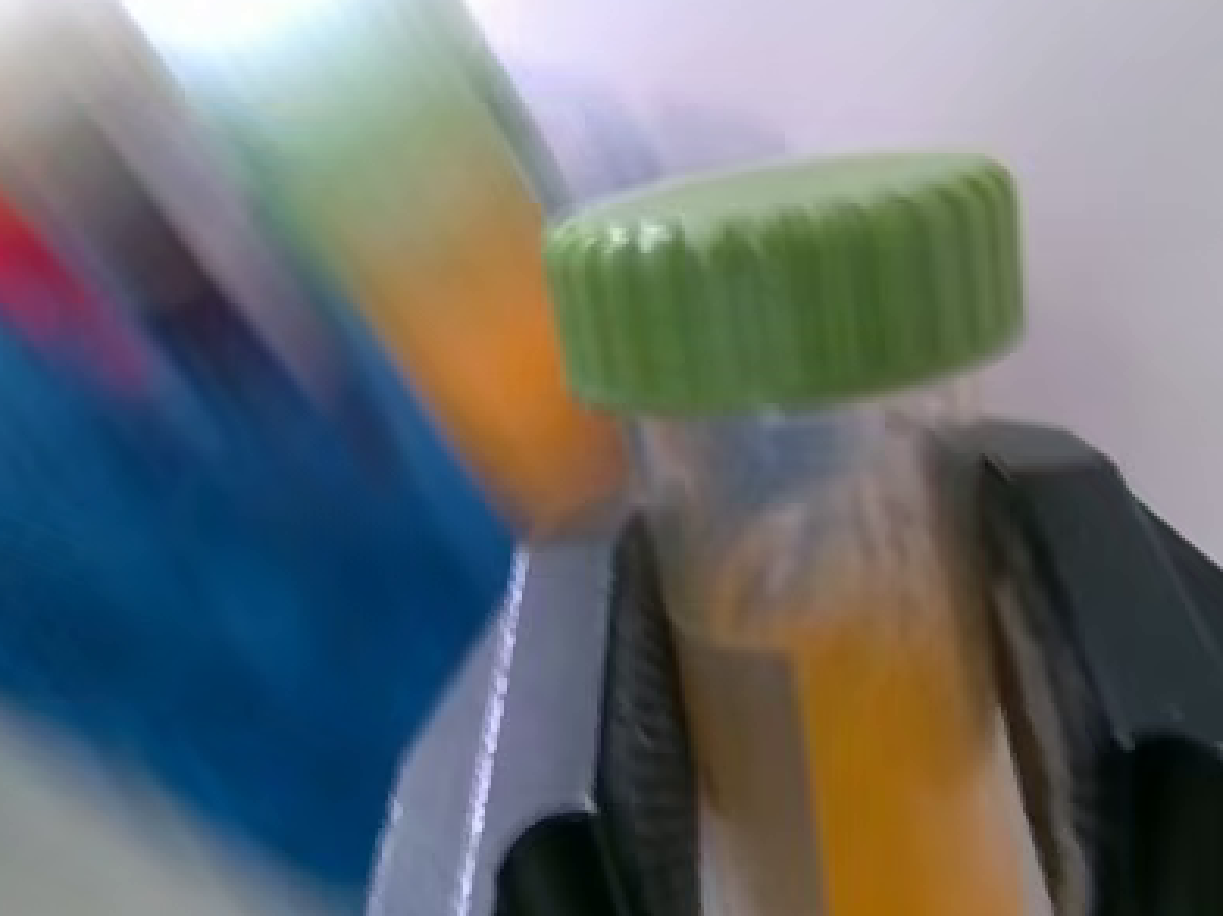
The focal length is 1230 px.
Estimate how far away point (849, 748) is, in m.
0.084
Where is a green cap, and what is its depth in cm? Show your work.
Location: (805, 282)
Edge pixels: (558, 311), (1018, 260)
Apparent span = √((1018 - 558)² + (311 - 260)²) = 463 px
True span ≈ 2.9 cm
Distance from the camera = focal length · true span / apparent span = 1230 · 2.9 / 463 = 7.7 cm
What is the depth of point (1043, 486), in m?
0.081
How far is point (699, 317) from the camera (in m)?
0.074
